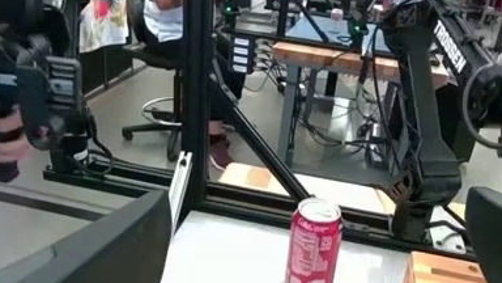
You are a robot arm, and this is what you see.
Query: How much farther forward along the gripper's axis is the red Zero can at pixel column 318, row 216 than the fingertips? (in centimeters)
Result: 36.3
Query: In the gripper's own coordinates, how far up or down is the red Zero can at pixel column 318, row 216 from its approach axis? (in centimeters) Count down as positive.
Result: 20.9
